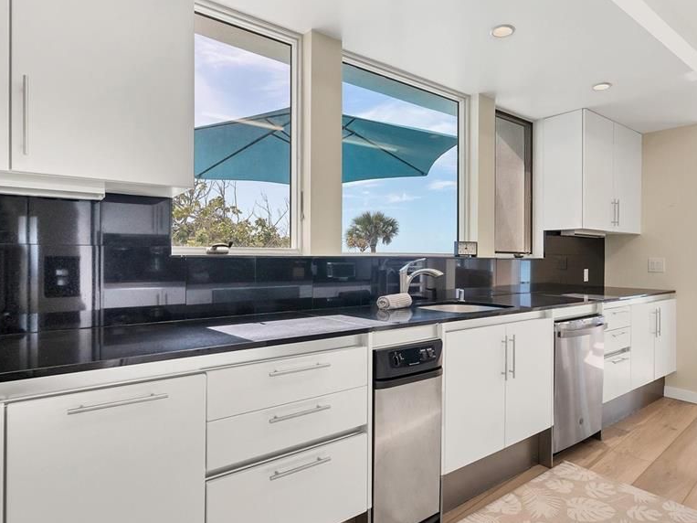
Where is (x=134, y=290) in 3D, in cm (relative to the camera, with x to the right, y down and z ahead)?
(-85, 12, 187)

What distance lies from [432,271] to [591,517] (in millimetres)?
1461

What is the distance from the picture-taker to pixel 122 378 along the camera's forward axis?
1248 millimetres

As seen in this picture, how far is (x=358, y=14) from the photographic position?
84.8 inches

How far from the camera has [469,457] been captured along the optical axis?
82.8 inches

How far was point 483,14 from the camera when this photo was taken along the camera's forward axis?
2089mm

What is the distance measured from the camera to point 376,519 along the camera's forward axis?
1.75 m

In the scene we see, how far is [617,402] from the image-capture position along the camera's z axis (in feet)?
10.4

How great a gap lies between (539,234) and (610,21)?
1.92m

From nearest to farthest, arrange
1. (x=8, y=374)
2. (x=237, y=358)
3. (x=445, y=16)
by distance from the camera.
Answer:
(x=8, y=374) < (x=237, y=358) < (x=445, y=16)

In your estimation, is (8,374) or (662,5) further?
(662,5)

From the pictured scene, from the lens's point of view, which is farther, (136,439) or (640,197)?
(640,197)

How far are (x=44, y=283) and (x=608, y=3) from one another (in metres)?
2.61

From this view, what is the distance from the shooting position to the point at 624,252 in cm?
409

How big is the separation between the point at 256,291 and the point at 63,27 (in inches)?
47.2

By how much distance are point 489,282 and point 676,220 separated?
6.45 ft

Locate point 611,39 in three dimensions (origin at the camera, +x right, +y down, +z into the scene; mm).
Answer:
(1397, -1173, 2263)

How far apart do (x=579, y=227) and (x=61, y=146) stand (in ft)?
11.0

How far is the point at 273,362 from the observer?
4.95 feet

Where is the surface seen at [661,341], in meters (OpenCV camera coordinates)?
(2.62, 0.67, 3.50)

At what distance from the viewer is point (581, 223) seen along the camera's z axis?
3.39m

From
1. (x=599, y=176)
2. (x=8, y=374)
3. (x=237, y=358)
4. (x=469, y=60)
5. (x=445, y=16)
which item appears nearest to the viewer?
(x=8, y=374)
